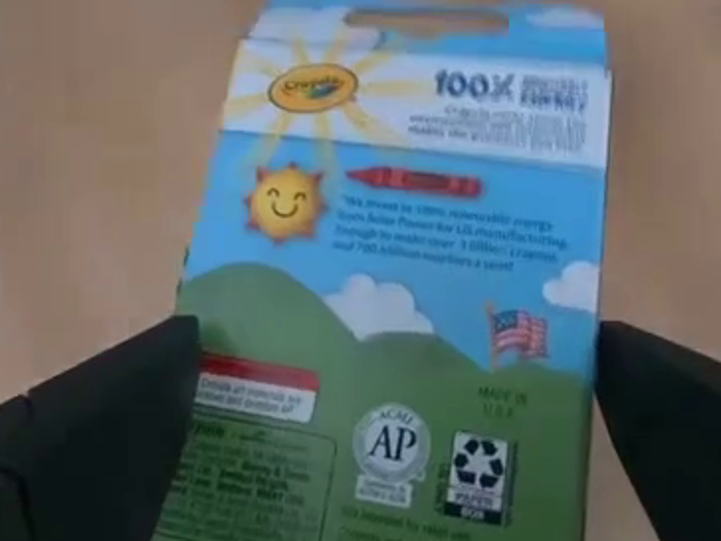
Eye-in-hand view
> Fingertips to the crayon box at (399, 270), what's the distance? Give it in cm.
1.3 cm
